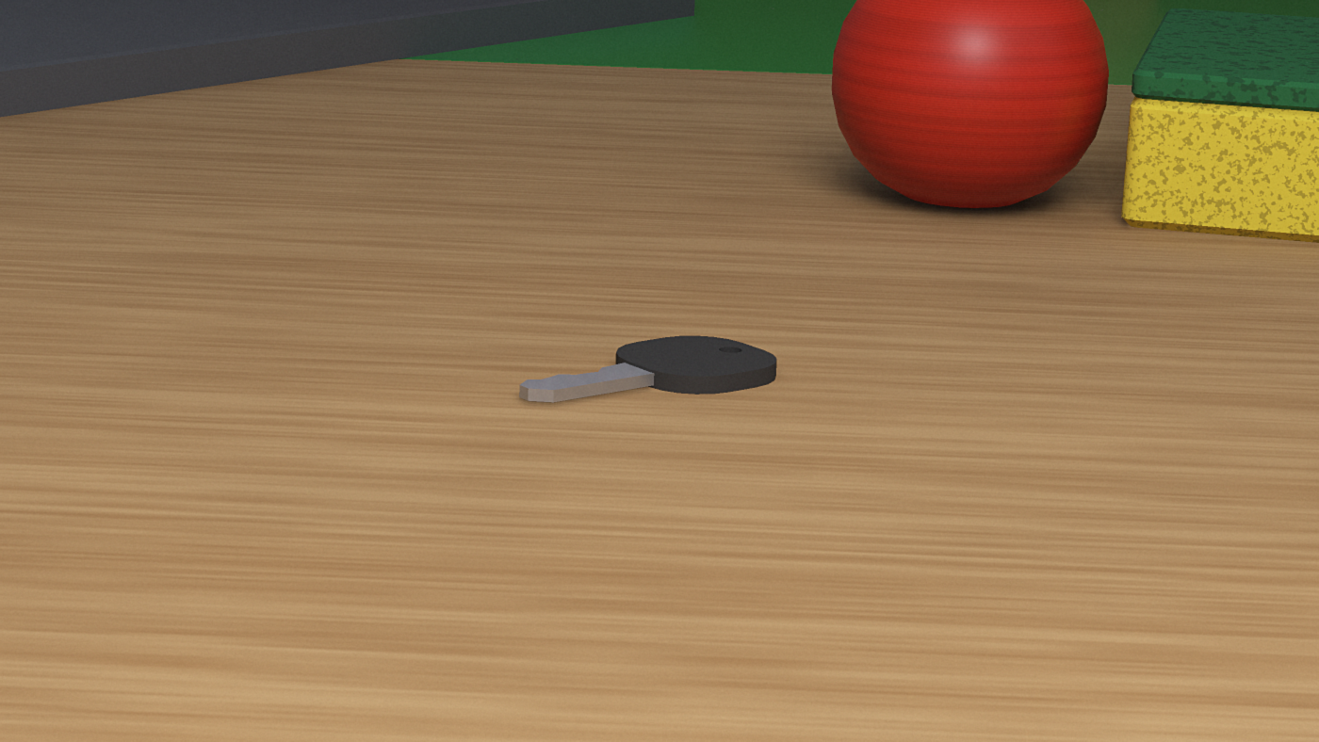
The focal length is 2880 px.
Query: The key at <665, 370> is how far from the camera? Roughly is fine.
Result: It's roughly 0.48 meters from the lens.
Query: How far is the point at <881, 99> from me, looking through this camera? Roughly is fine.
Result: It's 0.61 meters away.
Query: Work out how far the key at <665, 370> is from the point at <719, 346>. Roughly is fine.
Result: Looks like 0.02 meters.
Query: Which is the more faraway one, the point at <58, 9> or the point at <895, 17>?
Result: That would be the point at <58, 9>.
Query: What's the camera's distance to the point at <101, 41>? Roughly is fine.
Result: The camera is 0.79 meters from the point at <101, 41>.
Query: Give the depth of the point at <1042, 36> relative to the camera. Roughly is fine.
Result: Maybe 0.60 meters.
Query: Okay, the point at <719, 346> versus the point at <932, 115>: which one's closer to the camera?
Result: The closer one is the point at <719, 346>.
